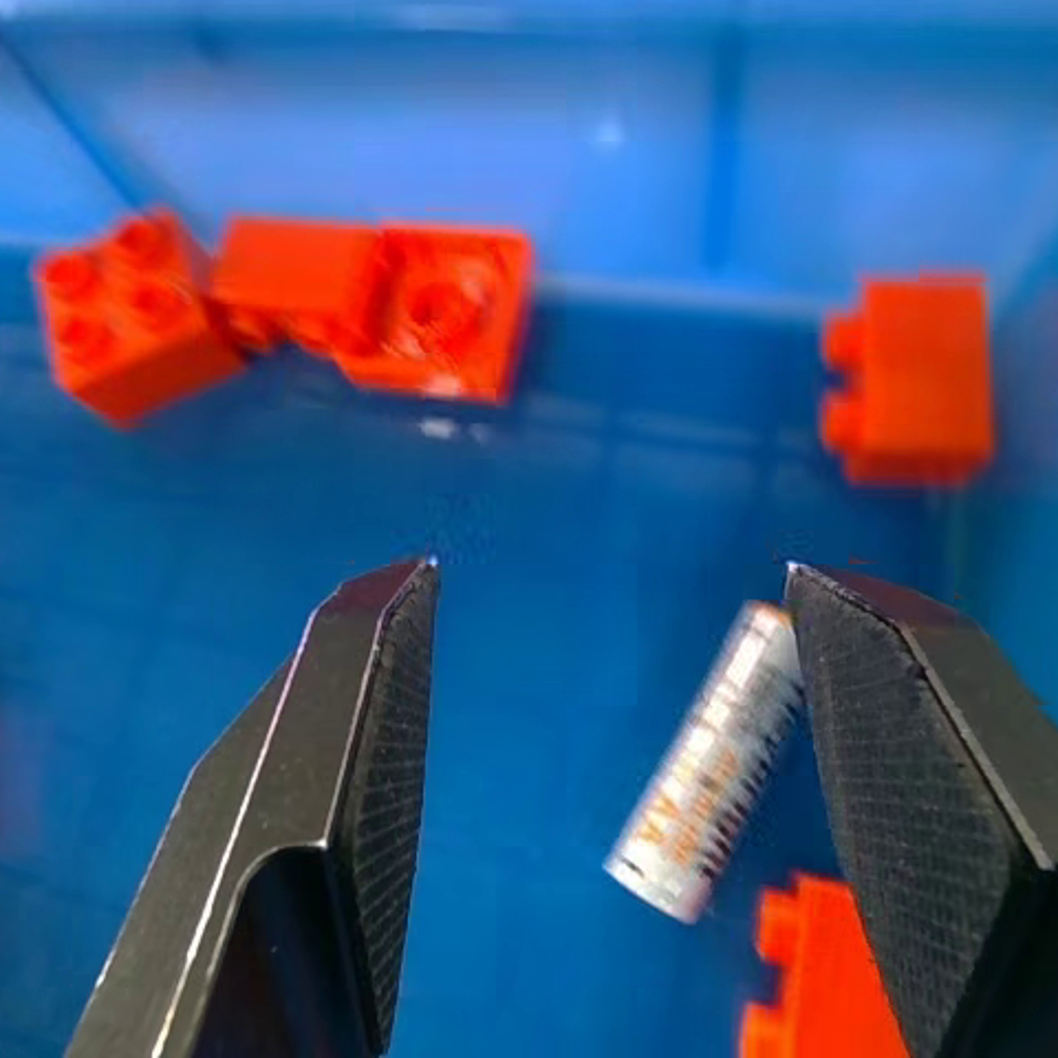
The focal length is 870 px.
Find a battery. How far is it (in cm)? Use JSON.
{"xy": [684, 827], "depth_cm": 12.8}
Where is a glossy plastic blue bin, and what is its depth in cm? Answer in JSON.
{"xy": [708, 164], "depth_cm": 13.5}
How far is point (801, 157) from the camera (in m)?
0.128
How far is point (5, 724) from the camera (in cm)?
17.5
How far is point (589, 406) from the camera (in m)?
0.164
